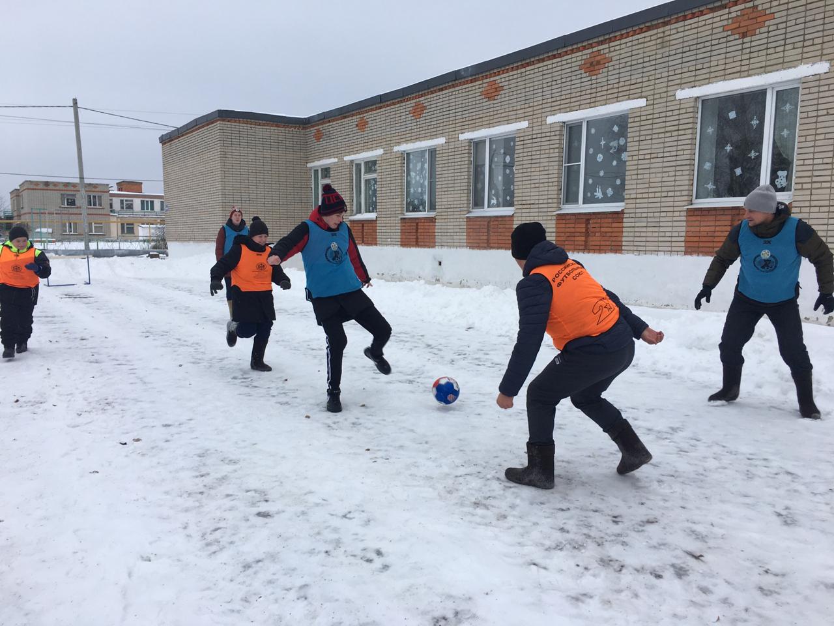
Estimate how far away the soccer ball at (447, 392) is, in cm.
525.0
